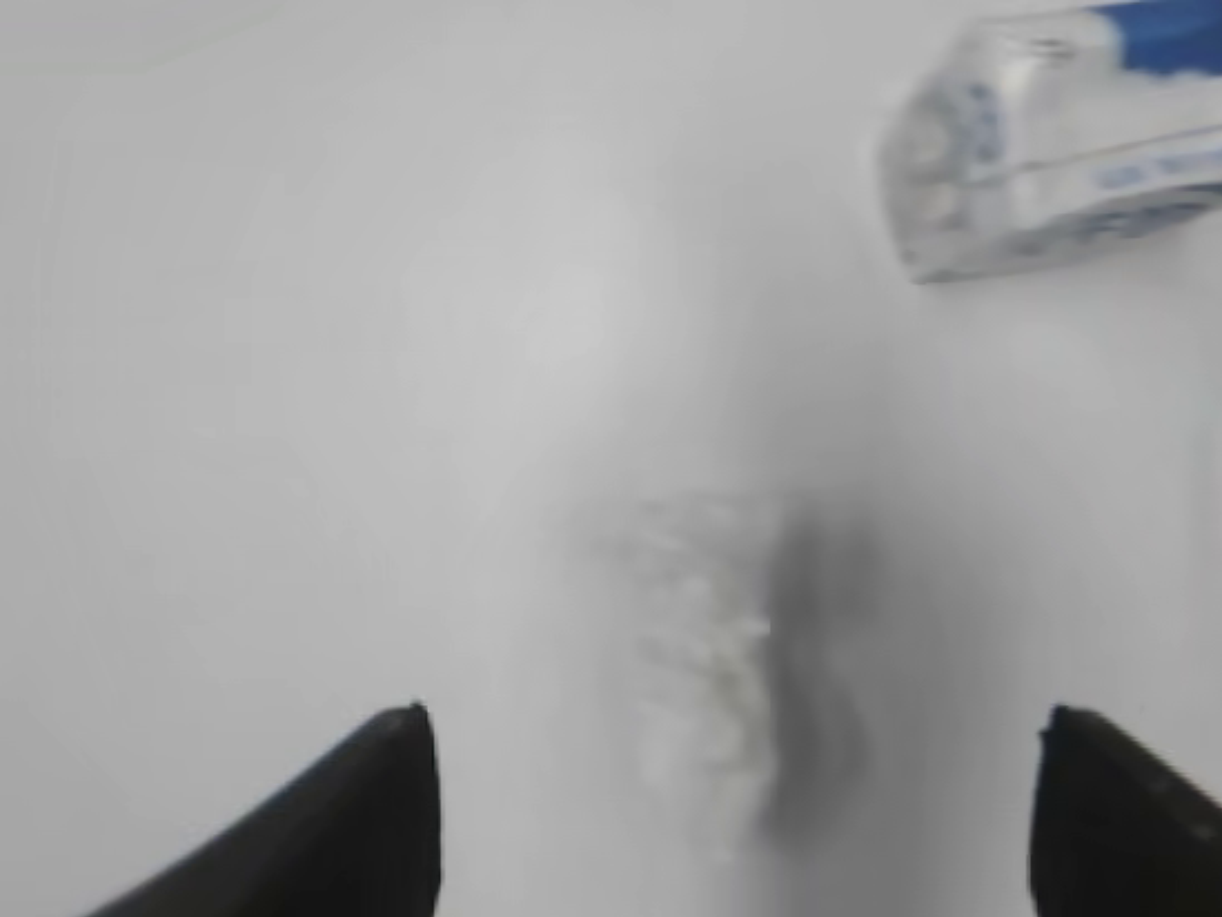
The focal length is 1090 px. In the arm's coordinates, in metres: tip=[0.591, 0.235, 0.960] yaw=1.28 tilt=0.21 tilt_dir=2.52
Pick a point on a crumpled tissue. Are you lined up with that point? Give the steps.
Crumpled tissue: at (702, 671)
Where the gripper would land: (678, 508)
Offset right in the picture ≈ 0.006 m
Offset up in the picture ≈ -0.046 m
Picture right, in the arm's axes = (cos(yaw), sin(yaw)) = (cos(1.28), sin(1.28)) = (0.287, 0.958)
Picture up, in the arm's axes = (-sin(yaw), cos(yaw)) = (-0.958, 0.287)
Move = offset right × picture right + offset up × picture up = 0.006 × (0.287, 0.958) + (-0.046) × (-0.958, 0.287) = (0.046, -0.007) m
New position = tip + move = (0.591, 0.235) + (0.046, -0.007) = (0.637, 0.228) m
Distance to move = √(0.046² + (-0.007)²) = 0.047 m
Lined up (within 0.02 m)? 0.047 ≥ 0.02, so no
